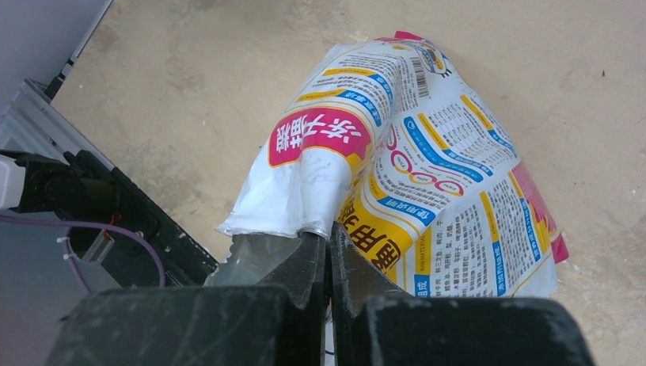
[request] What's the 3D distance the spot at x=243, y=82 to the spot at x=273, y=44? (Unit: cm)
[reply] approximately 6.9 centimetres
[request] What distance is the spot at x=273, y=44 from the camera at? (Unit: cm)
[reply] approximately 49.3 centimetres
[request] the spot at x=243, y=82 vs the spot at x=535, y=108, which is further away
[reply] the spot at x=243, y=82
[request] From this vantage point, how far off is the spot at x=159, y=220? (Unit: cm)
[reply] approximately 51.3 centimetres
[request] What distance is the spot at x=378, y=143 from the camera at? (Unit: cm)
[reply] approximately 18.7 centimetres
[request] distance camera the spot at x=427, y=39
(Unit: cm)
[reply] approximately 42.8 centimetres
[request] How much distance separates the camera from the spot at x=317, y=119? (Unit: cm)
[reply] approximately 17.9 centimetres
